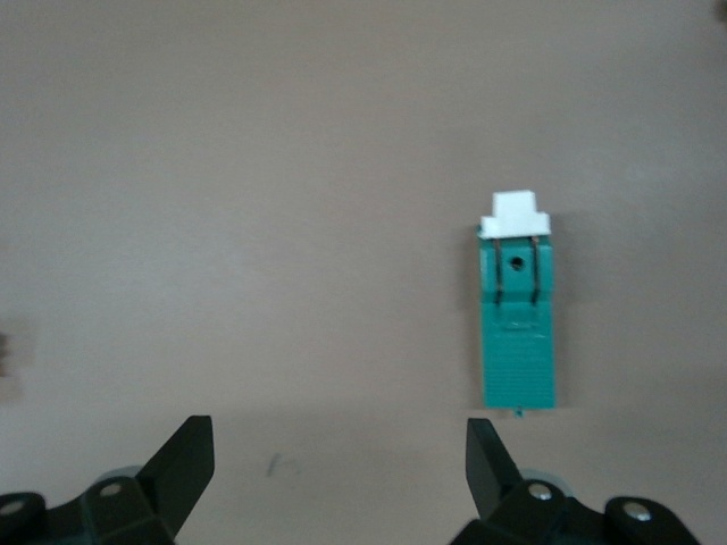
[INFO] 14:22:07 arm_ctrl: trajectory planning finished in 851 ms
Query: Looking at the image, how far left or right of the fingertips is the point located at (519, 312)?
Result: About 0.107 meters right.
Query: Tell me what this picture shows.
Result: A teal object with a white piece at one end lies on a plain greyish surface, with two black gripper fingers reaching in from the bottom edge.
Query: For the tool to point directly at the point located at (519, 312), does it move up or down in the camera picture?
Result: It's up.
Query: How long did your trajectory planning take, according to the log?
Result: 851 ms
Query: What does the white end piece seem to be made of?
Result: It looks like plastic.
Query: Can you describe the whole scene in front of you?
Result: I'm looking at a mostly bare, greyish surface with a faint dark mark on it. A narrow teal item with a white end piece, a small dark hole and two dark strips lies to the right, and a small blurry brownish thing is cut off at the left edge. The black fingers of my gripper show at the bottom left and bottom right, with nothing held between them.
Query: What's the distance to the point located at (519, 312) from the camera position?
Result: The depth is 0.278 meters.
